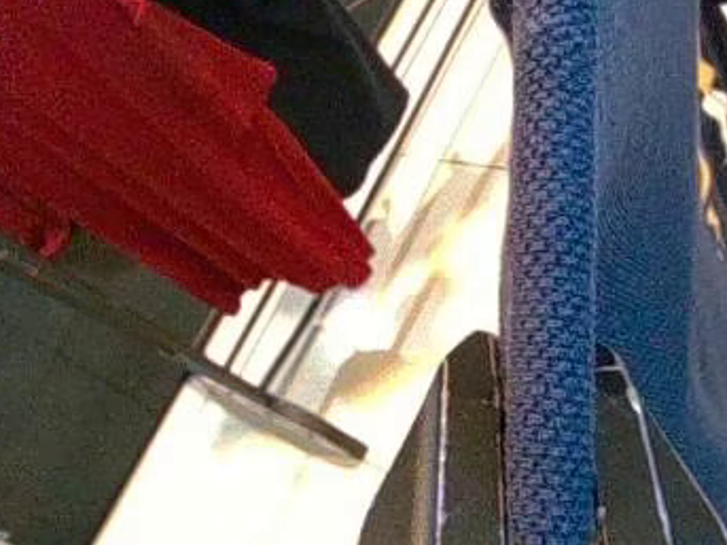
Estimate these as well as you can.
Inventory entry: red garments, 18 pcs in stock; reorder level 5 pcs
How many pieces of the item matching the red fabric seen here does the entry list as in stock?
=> 18 pcs
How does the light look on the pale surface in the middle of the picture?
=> Very bright, with washed-out glare
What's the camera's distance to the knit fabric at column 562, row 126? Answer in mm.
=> 75 mm
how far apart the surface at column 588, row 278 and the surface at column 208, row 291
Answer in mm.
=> 1230 mm
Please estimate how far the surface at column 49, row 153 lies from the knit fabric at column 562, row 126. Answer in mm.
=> 1101 mm
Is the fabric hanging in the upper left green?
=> No, it's red.
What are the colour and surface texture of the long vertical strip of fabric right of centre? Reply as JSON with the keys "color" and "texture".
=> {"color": "blue", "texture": "bumpy, knit-like"}
